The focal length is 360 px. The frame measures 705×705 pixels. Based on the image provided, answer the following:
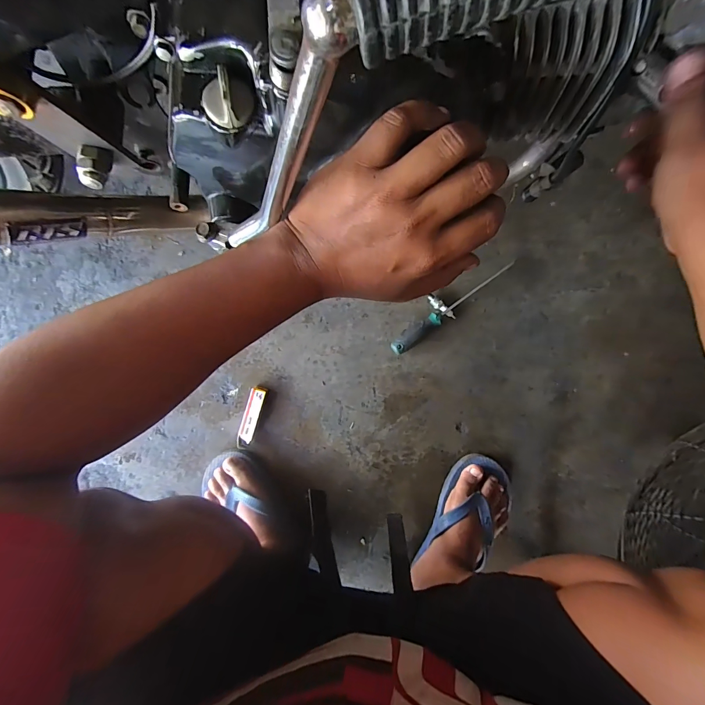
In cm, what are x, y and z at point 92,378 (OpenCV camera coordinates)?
(-14.8, 1.5, 20.3)

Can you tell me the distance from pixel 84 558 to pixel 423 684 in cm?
22.6

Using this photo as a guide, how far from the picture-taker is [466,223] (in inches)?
8.22

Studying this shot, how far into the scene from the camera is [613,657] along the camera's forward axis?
0.23 meters

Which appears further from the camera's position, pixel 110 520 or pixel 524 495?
pixel 524 495

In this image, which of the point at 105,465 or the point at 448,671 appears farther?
the point at 105,465

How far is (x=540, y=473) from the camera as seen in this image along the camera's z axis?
60.5 centimetres

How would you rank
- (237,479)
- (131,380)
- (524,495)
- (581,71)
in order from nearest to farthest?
1. (131,380)
2. (581,71)
3. (237,479)
4. (524,495)

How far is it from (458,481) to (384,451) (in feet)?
0.41

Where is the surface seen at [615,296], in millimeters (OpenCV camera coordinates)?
(426, -91, 578)

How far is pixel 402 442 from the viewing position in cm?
59.0

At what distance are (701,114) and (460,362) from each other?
39.4 centimetres

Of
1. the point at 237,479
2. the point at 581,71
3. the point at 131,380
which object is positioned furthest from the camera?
the point at 237,479

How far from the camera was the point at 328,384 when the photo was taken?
1.913 ft

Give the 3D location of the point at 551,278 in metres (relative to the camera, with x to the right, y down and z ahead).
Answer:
(0.323, -0.120, 0.581)

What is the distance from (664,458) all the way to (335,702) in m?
0.64

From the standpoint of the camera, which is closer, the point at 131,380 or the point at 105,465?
the point at 131,380

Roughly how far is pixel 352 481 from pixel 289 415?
0.496 ft

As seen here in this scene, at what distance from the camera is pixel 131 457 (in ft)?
1.94

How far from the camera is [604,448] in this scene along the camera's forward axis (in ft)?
1.97

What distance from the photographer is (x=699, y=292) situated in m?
0.26

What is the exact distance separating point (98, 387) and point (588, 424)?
675 millimetres

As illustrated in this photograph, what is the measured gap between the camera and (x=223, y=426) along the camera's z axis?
58.6 centimetres
